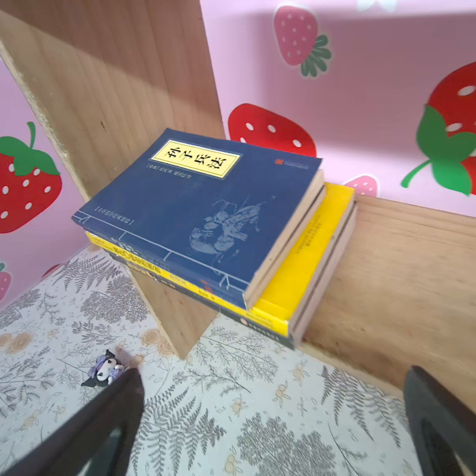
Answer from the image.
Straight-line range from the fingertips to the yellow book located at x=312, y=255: 4 inches.
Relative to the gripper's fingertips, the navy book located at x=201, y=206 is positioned 2 inches to the left, 0 inches up and 5 inches forward.
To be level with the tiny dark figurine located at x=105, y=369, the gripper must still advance 8 inches.
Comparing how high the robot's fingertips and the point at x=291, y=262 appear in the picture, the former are lower.
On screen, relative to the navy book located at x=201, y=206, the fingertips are lower.
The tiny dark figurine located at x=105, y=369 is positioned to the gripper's left.
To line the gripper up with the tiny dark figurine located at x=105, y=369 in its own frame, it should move 9 inches to the left and 10 inches down.
